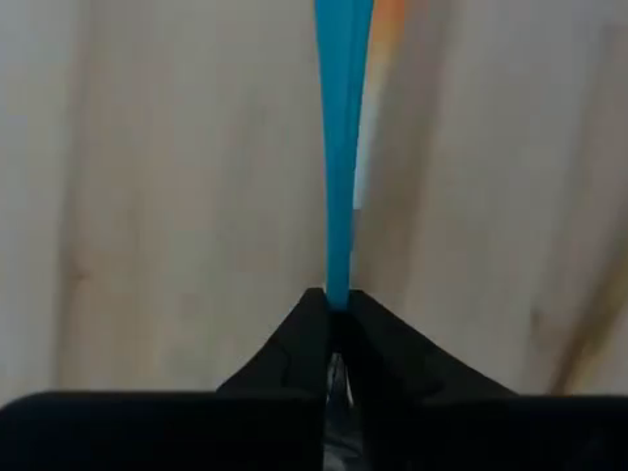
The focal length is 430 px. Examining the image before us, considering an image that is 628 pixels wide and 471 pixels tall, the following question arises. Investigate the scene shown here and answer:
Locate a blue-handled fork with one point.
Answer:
(338, 144)

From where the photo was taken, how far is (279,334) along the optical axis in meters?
0.08

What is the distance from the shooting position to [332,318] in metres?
0.10

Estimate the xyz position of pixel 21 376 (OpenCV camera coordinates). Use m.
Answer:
(-0.130, 0.063, 0.183)

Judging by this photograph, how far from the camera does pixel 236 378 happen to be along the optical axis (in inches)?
2.43

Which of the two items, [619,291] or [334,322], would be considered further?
[619,291]

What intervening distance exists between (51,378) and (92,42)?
14.4cm

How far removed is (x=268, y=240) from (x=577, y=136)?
11.8 cm

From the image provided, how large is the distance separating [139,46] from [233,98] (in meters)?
0.04

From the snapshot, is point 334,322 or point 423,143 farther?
point 423,143

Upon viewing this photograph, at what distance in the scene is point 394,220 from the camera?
0.16 m

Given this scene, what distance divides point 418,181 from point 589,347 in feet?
0.29

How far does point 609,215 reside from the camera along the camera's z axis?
15.3 centimetres

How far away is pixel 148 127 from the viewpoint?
16.7 cm

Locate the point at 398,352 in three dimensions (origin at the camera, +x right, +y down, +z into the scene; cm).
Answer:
(1.4, 2.0, 7.1)

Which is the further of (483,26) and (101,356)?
(101,356)

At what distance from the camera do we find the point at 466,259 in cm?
16.0

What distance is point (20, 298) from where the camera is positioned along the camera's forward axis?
0.18 meters
